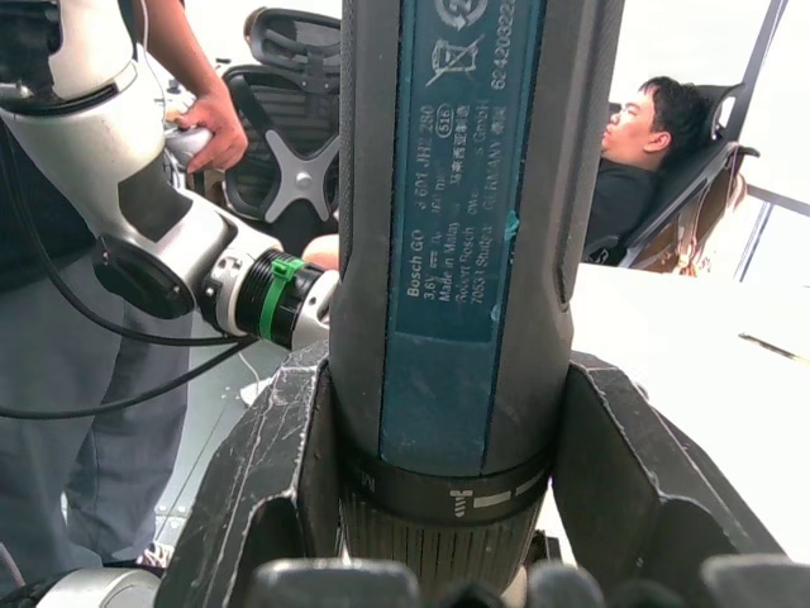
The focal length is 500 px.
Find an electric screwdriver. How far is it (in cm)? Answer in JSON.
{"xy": [471, 157], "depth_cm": 6.0}
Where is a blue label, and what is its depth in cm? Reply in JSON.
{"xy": [468, 56], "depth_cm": 5.7}
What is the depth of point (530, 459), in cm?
7.6
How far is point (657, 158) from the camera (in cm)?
113.1
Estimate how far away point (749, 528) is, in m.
0.06
